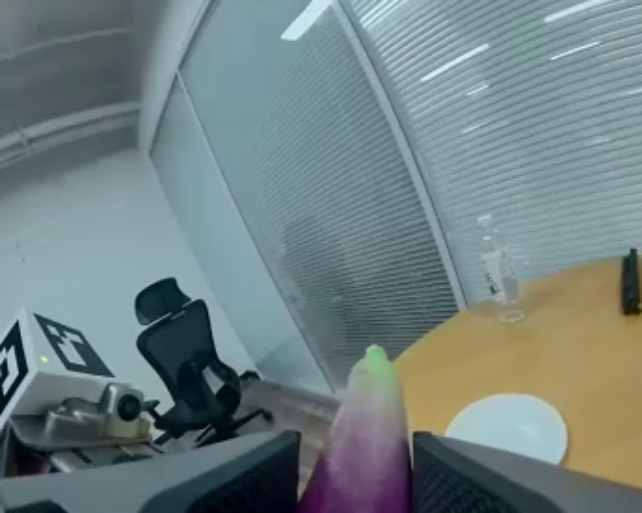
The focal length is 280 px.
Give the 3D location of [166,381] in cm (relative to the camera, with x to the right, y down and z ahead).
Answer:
(-86.8, 65.9, 137.8)

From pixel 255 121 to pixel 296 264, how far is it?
723 mm

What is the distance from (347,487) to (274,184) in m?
1.366

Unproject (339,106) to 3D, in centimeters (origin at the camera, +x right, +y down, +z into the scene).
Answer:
(5.5, -53.3, 95.9)

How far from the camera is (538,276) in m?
0.663

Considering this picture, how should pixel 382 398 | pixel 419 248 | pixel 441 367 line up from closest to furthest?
pixel 382 398 → pixel 441 367 → pixel 419 248

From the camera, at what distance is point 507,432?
25.9 cm

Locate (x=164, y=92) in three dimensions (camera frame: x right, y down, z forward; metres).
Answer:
(-1.111, -1.170, 1.792)

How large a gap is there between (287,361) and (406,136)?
69.47 inches

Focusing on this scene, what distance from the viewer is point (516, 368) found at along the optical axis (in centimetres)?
36.0

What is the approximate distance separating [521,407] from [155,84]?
2.645 meters

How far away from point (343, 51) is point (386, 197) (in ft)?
1.727

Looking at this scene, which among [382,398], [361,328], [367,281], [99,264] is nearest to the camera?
[382,398]

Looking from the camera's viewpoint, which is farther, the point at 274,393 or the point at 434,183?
the point at 274,393

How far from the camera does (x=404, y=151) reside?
2.724 ft

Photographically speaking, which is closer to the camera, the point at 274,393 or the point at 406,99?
the point at 406,99

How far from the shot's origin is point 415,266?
0.980 m

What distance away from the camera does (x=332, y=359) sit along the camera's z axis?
1602 millimetres

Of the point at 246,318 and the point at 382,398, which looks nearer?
the point at 382,398

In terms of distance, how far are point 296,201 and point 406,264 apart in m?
0.582

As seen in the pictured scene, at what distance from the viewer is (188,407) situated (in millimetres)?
1402

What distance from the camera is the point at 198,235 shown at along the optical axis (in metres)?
2.243

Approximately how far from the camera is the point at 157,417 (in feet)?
4.631
